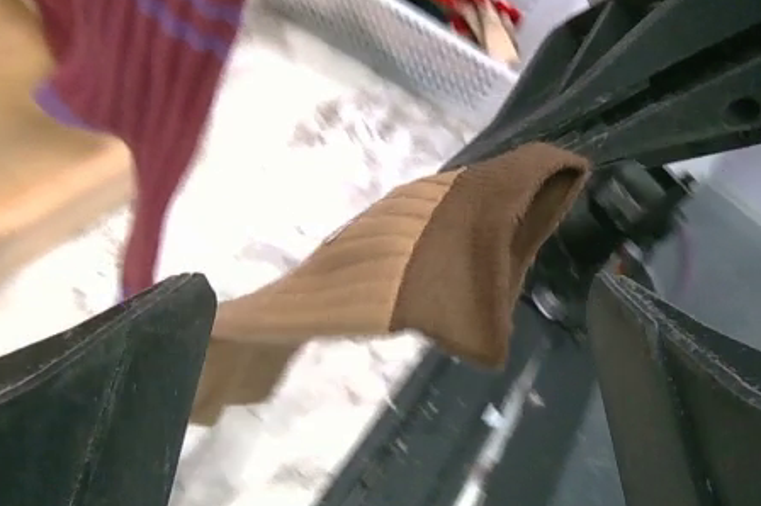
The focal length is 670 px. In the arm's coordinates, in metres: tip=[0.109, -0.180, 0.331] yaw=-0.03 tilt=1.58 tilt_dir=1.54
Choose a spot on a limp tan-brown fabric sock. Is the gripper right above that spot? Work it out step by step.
Limp tan-brown fabric sock: pixel (432, 262)
Spot straight below the gripper: (388, 304)
Gap right in the picture ≈ 0.008 m
Gap up in the picture ≈ 0.010 m
Picture right, in the arm's axes = (cos(yaw), sin(yaw)) = (cos(-0.03), sin(-0.03)) = (1.000, -0.030)
Picture up, in the arm's axes = (-sin(yaw), cos(yaw)) = (0.030, 1.000)
Move = gap right · picture right + gap up · picture up = 0.008 · (1.000, -0.030) + 0.010 · (0.030, 1.000) = (0.008, 0.010) m
New position = tip + move = (0.109, -0.180) + (0.008, 0.010) = (0.117, -0.170) m
Distance to move = √(0.008² + 0.010²) = 0.013 m
Lined up (within 0.02 m)? 0.013 < 0.02, so yes
